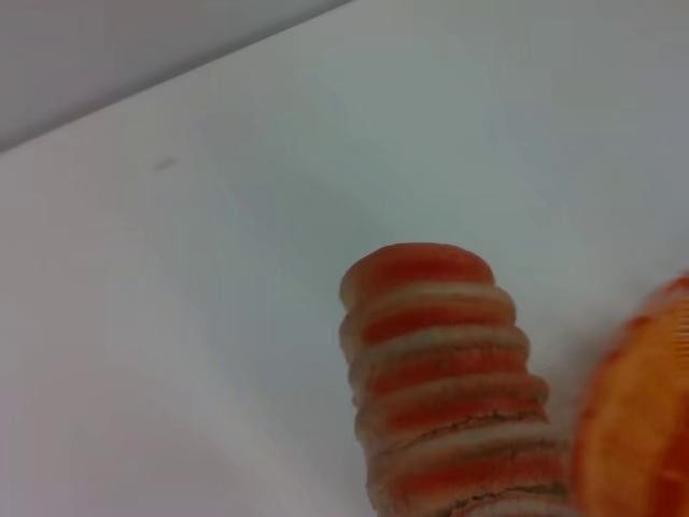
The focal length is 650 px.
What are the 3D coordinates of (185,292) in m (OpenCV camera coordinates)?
(-0.078, 0.016, 0.337)

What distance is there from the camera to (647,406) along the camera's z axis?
321mm

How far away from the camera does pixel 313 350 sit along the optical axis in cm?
32.8

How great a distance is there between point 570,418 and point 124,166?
10.82 inches

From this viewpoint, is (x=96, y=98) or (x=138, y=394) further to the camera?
(x=96, y=98)

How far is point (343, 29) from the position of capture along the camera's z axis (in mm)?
470

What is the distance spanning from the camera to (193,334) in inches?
12.77

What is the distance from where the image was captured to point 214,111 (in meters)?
0.41

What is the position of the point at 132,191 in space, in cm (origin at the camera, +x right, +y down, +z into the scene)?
(-11.4, -3.9, 36.7)

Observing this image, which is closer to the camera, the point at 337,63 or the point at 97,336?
the point at 97,336

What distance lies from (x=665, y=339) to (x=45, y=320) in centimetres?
30.4

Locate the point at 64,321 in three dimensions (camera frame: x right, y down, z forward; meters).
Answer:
(-0.132, 0.029, 0.319)

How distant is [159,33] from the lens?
0.39 m

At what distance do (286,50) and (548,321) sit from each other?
0.817ft

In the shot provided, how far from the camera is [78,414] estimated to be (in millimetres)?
295

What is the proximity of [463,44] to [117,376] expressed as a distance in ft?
1.09

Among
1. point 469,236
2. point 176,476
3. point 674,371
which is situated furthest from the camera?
point 469,236

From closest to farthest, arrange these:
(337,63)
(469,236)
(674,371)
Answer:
(674,371)
(469,236)
(337,63)

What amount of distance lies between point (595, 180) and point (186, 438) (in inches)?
11.60

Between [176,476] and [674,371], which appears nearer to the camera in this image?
[176,476]

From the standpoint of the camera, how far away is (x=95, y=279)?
1.093 ft

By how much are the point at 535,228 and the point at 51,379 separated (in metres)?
0.27

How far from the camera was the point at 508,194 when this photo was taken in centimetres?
40.4
